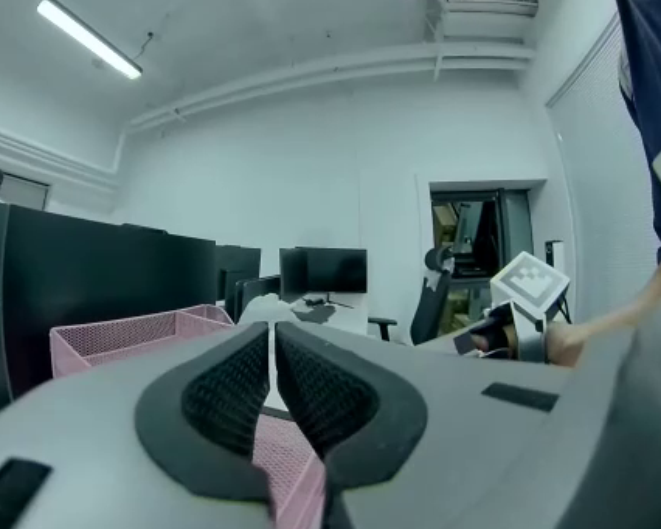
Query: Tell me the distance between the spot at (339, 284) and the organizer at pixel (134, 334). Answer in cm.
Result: 168.8
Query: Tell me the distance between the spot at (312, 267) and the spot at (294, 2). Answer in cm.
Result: 243.9
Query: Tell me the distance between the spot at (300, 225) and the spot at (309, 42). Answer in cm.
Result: 201.6
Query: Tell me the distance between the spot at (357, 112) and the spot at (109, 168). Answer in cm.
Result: 336.8
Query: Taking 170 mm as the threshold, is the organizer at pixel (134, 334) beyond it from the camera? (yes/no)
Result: yes
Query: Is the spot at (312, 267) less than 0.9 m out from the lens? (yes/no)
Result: no
